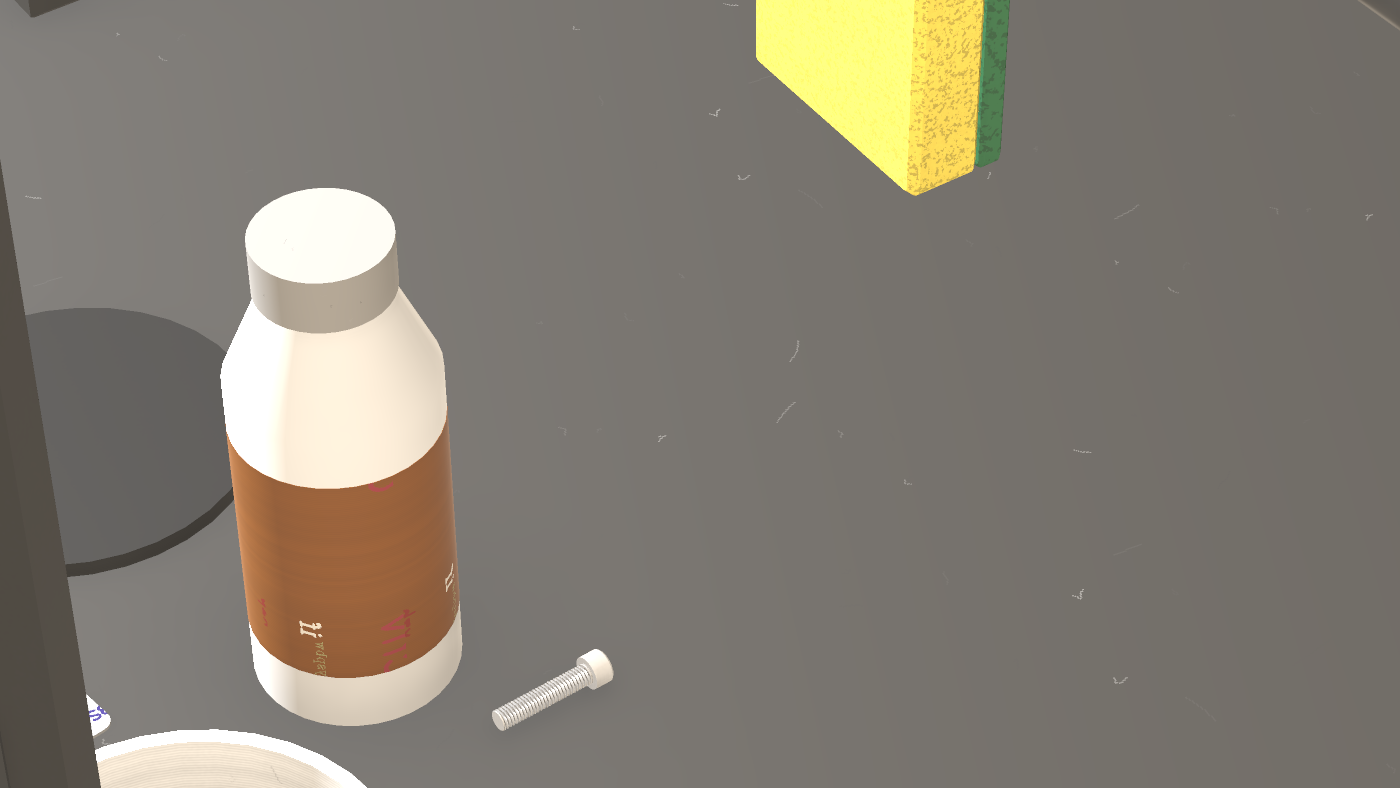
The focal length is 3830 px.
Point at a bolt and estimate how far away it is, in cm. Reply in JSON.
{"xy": [556, 689], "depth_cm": 82.6}
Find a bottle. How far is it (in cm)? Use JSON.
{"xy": [341, 467], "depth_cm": 77.5}
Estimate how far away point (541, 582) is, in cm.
85.8
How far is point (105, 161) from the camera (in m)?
0.972
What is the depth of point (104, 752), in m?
0.699
